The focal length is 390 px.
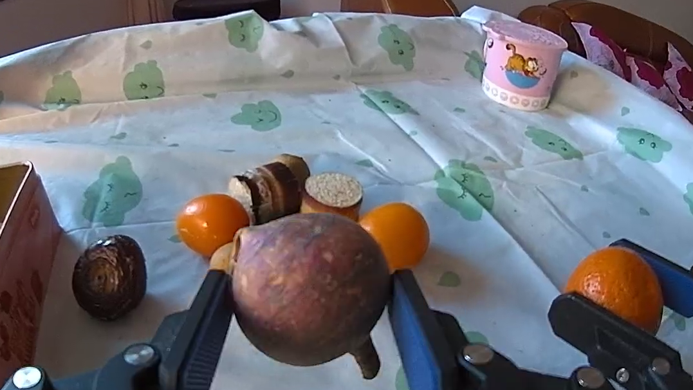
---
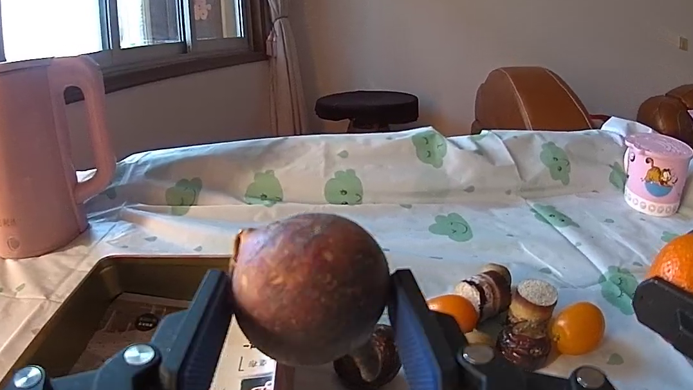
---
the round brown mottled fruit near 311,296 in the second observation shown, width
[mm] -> approx. 45 millimeters
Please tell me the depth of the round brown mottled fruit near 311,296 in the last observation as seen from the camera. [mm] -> approx. 97 millimeters
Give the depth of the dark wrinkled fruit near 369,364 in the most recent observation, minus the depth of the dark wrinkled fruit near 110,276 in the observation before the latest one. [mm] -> -35 millimeters
